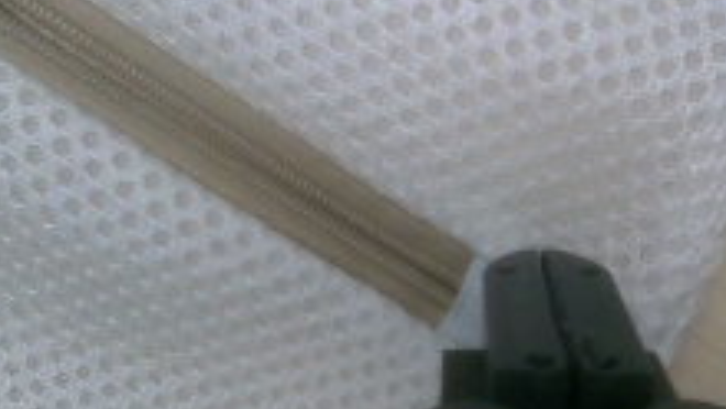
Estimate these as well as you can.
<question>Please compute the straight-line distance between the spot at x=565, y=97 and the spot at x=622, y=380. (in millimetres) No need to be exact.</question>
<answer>Straight-line distance, the spot at x=565, y=97 to the spot at x=622, y=380: 47 millimeters.</answer>
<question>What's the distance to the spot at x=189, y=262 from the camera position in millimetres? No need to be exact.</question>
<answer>The camera sees the spot at x=189, y=262 at a depth of 105 millimeters.</answer>
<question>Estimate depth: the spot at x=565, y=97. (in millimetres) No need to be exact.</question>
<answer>Relative to the camera, the spot at x=565, y=97 sits at a depth of 98 millimeters.</answer>
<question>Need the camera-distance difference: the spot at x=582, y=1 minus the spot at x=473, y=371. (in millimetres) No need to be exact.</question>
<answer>The spot at x=582, y=1 sits deeper in the scene than the spot at x=473, y=371, by 25 millimeters.</answer>
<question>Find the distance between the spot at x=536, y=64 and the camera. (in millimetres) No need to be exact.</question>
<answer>In camera coordinates, the spot at x=536, y=64 has a depth of 103 millimeters.</answer>
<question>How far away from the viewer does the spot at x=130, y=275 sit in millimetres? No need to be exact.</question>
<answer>The distance between the lens and the spot at x=130, y=275 is 107 millimeters.</answer>
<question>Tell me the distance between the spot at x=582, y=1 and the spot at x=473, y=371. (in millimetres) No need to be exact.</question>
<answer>A string stretched from the spot at x=582, y=1 to the spot at x=473, y=371 would measure 57 millimeters.</answer>
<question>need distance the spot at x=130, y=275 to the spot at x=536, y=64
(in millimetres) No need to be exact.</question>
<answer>The straight-line distance between the spot at x=130, y=275 and the spot at x=536, y=64 is 65 millimeters.</answer>
